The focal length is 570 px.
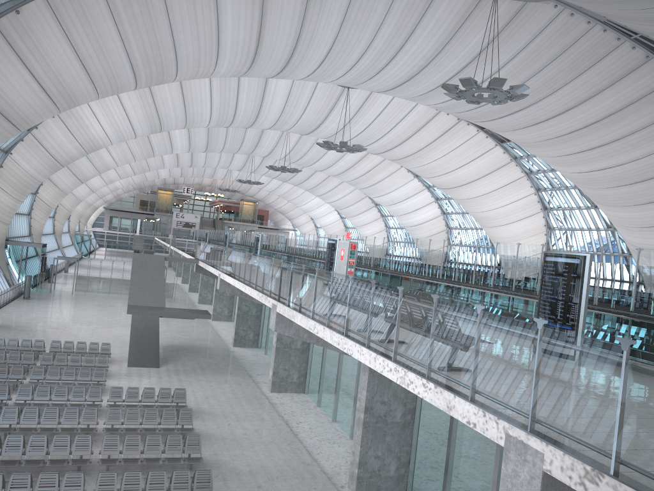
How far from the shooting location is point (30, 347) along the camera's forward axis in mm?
25901

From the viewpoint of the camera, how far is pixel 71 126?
41.7m

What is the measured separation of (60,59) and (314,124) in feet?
89.3

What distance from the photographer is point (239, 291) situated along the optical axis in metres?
24.2

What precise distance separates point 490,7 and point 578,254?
72.3 feet

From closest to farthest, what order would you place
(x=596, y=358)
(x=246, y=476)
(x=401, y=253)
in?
(x=596, y=358) < (x=246, y=476) < (x=401, y=253)

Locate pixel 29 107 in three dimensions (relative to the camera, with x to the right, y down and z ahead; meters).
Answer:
(-14.08, -6.55, 26.83)

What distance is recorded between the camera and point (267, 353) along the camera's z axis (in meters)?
32.5

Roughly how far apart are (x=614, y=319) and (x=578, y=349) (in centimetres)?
630

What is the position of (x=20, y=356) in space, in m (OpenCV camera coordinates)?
(-12.63, 4.56, 23.30)

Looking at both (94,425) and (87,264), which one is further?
(87,264)

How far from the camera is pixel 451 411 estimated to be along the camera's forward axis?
21.3 feet

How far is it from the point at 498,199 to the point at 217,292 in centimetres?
2877

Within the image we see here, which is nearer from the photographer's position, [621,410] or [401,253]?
[621,410]

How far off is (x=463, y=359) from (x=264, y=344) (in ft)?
92.4

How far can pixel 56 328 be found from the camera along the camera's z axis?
33381 mm

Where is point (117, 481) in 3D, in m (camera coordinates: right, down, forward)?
(-4.84, 5.43, 13.07)

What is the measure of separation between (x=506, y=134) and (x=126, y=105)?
28.0m

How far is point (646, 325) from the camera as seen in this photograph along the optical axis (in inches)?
378

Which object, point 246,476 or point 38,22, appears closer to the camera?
point 246,476

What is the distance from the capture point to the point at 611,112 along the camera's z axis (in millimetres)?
33996

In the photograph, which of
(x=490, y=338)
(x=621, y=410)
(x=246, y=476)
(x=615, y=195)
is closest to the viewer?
(x=621, y=410)

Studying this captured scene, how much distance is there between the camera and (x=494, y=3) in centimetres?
2761
